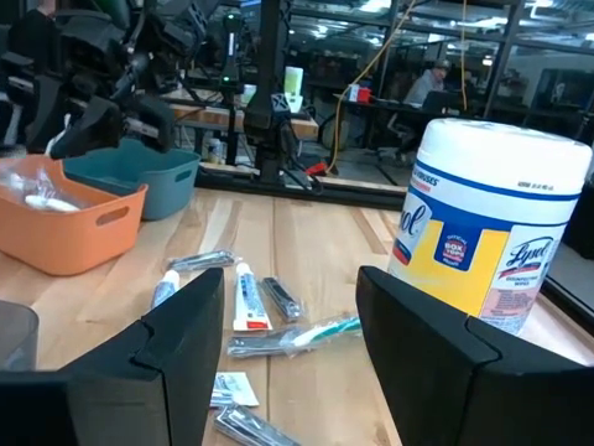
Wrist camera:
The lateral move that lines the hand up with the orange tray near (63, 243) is 8.2in left.
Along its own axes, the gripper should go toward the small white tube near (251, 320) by 0.8in left and 6.4in down.
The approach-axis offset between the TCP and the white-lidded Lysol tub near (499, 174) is 5.5in.
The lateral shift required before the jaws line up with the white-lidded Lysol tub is 5.2in right.
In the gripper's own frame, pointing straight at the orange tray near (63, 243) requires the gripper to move down.
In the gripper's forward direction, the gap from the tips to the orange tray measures 10.6in.
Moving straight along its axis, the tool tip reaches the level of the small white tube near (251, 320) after 9.0in.
